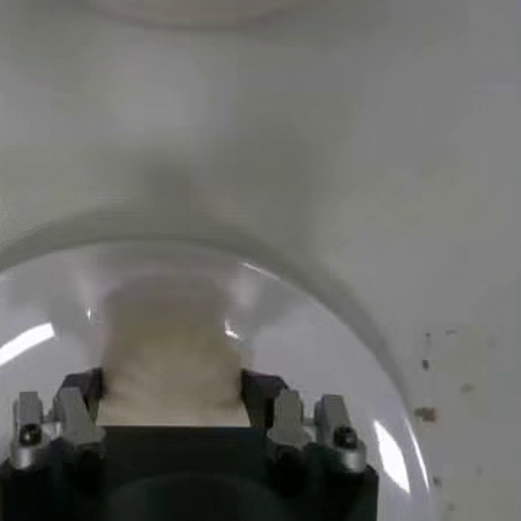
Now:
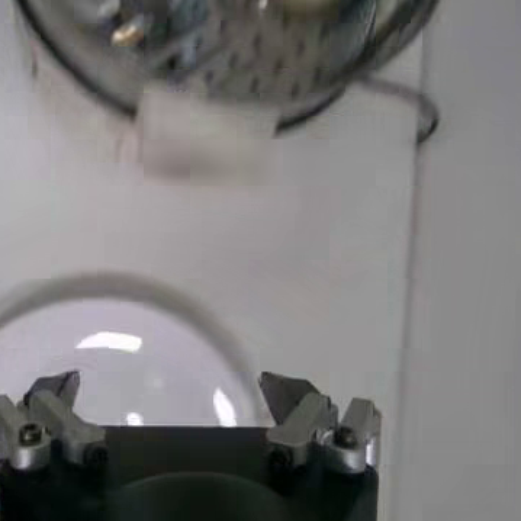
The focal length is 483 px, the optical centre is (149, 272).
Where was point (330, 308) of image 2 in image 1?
[500, 212]
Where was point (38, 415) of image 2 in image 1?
on the gripper
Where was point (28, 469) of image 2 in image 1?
on the gripper
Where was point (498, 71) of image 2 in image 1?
out of view
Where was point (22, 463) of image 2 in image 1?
on the gripper
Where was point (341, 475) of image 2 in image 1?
on the gripper
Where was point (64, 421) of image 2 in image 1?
on the gripper
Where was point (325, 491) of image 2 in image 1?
on the gripper
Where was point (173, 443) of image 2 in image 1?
on the gripper
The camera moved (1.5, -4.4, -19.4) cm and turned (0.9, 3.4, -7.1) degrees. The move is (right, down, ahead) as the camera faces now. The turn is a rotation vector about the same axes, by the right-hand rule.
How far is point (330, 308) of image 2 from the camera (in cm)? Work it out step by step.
In image 1: (500, 212)
Lens distortion: small
Without the rotation = (500, 212) rotated by (-0.9, -3.4, 7.1) degrees = (462, 262)
Shift in x = 462 − 330 = 132 px
Pixels from centre = 462 − 149 = 313 px
Depth = (focal length × move right − pixels from centre × move ahead) / shift = (483 × 1.5 − 313 × (-19.4)) / 132 = (724.5 − (-6072.2)) / 132 = 6796.7 / 132 = 51.5 cm
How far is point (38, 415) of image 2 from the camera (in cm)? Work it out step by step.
In image 1: it moves with the camera, so can't triangulate
Depth by eye ≈ 16.8 cm
